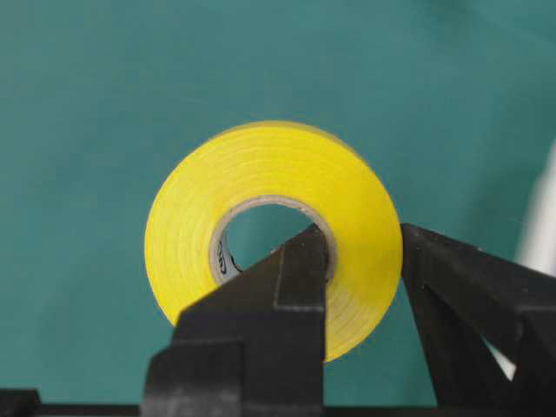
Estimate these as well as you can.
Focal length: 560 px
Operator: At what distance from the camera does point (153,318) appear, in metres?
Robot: 0.231 metres or so.
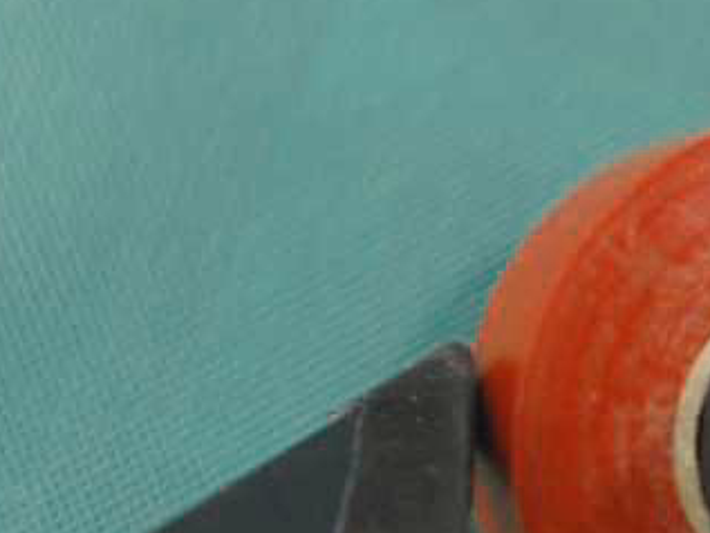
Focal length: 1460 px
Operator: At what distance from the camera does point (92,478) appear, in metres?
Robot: 0.174 metres or so.
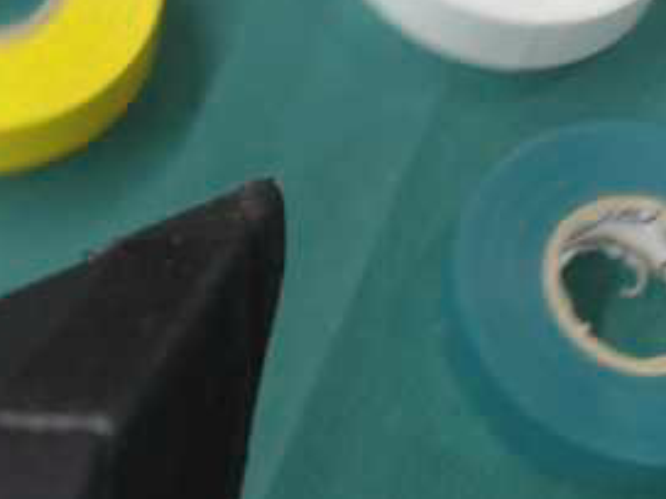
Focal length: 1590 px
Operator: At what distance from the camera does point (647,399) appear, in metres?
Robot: 0.297 metres or so.
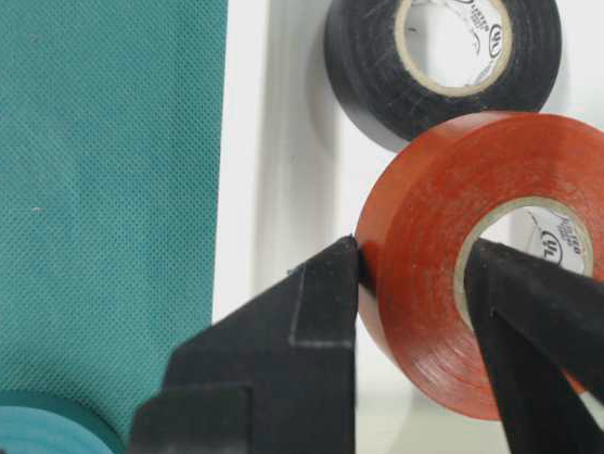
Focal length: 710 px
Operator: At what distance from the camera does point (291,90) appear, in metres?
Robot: 0.220 metres or so.
